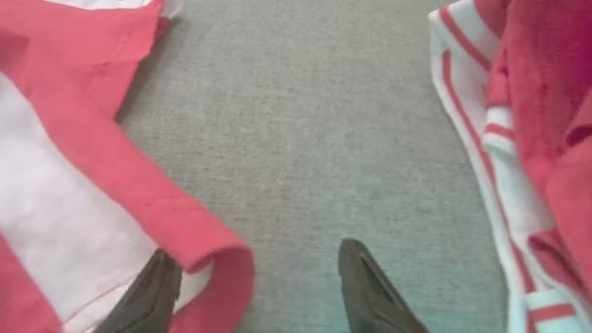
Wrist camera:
viewer distance to the spot at pixel x=239, y=156	14.1 cm.
viewer distance to the spot at pixel x=36, y=298	9.1 cm.
viewer distance to the spot at pixel x=546, y=48	13.7 cm.
viewer distance to the spot at pixel x=60, y=181	11.0 cm.
